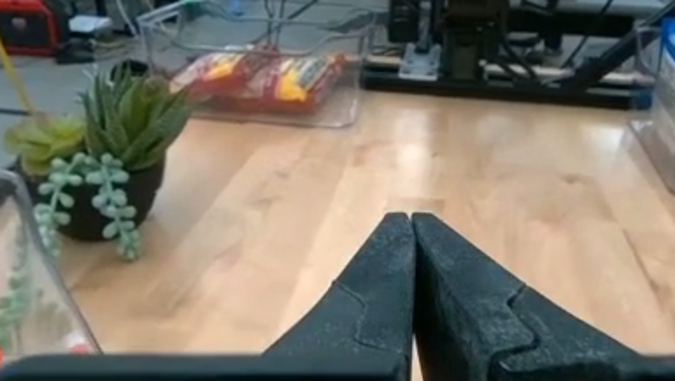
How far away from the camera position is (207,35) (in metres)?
0.766

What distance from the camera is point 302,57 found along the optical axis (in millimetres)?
680

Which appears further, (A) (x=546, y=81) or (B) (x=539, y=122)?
(A) (x=546, y=81)

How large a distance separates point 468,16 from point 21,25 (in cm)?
395.1

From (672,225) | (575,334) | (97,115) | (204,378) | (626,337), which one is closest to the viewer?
(204,378)

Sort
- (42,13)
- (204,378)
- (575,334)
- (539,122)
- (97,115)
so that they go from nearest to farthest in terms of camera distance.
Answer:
(204,378) → (575,334) → (97,115) → (539,122) → (42,13)

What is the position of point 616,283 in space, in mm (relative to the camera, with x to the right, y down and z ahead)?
(188, 62, 379)

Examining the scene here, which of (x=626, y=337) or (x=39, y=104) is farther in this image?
(x=39, y=104)

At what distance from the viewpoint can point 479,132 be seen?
0.622 metres

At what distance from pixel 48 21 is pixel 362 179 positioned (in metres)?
3.946

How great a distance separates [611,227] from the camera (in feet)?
1.460

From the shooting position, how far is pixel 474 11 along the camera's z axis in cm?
68.1

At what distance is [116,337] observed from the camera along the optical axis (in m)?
0.335

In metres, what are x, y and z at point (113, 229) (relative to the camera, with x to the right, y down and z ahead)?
(-0.147, 0.025, 0.380)

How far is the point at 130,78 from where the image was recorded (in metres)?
0.398

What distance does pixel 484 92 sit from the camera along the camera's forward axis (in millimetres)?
720

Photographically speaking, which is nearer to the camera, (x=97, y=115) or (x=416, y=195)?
(x=97, y=115)

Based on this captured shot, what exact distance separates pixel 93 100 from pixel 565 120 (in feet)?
1.686

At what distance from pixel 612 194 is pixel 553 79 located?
0.278m

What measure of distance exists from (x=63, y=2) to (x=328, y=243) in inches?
164.89

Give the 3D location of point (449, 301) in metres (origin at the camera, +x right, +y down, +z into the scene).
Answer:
(0.015, 0.014, 0.074)

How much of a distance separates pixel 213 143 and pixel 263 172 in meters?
0.091

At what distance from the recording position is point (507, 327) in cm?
6.4
